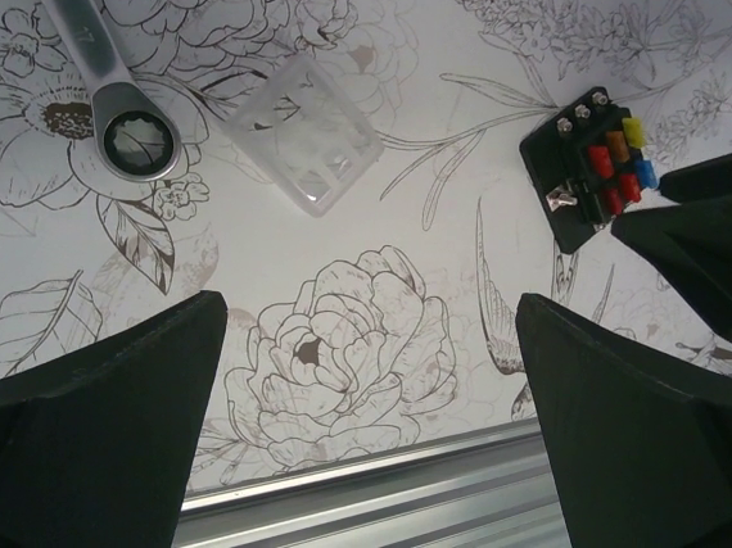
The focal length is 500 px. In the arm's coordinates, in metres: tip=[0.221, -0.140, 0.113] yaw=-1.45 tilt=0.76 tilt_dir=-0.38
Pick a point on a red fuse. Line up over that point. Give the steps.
Red fuse: pixel (599, 153)
Going straight down, the gripper lands at: (270, 232)
Gap right in the picture ≈ 0.186 m
Gap up in the picture ≈ 0.035 m
Picture right, in the arm's axes = (cos(yaw), sin(yaw)) = (cos(-1.45), sin(-1.45)) = (0.121, -0.993)
Picture up, in the arm's axes = (-sin(yaw), cos(yaw)) = (0.993, 0.121)
Move = gap right · picture right + gap up · picture up = 0.186 · (0.121, -0.993) + 0.035 · (0.993, 0.121) = (0.057, -0.180) m
New position = tip + move = (0.221, -0.140) + (0.057, -0.180) = (0.278, -0.320) m
Length of the move = √(0.057² + (-0.180)²) = 0.189 m
Lined up to begin with (within 0.02 m)? 0.189 ≥ 0.02, so no
